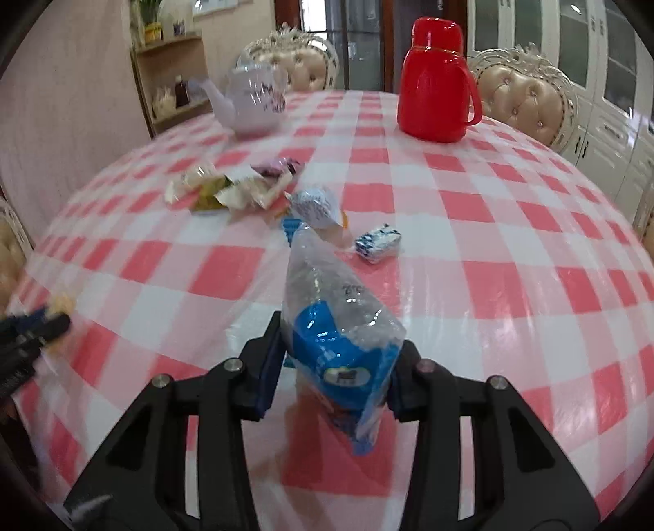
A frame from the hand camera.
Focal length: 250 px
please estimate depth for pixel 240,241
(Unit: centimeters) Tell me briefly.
22.0 centimeters, roughly.
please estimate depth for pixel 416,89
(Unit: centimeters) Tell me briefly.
33.7 centimeters, roughly.
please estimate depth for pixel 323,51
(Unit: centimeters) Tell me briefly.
96.1 centimeters, roughly.
